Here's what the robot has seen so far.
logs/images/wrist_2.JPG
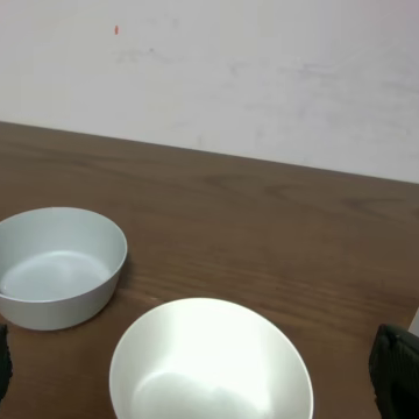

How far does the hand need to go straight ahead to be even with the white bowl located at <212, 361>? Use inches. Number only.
5.1
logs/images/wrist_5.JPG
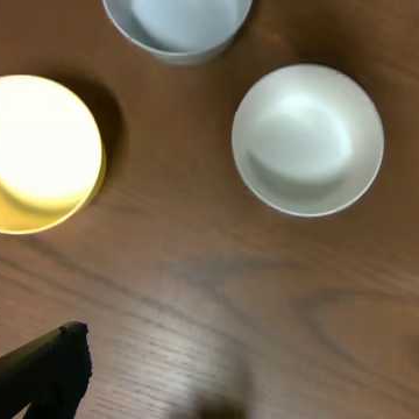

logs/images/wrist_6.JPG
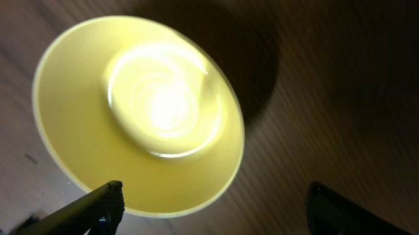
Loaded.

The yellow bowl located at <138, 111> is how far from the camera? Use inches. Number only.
6.2
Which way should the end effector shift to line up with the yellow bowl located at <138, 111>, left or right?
left
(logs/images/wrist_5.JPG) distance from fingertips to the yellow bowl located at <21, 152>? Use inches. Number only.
12.3
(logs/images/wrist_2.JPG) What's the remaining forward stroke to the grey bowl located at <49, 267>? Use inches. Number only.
8.7
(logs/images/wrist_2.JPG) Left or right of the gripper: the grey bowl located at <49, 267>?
left
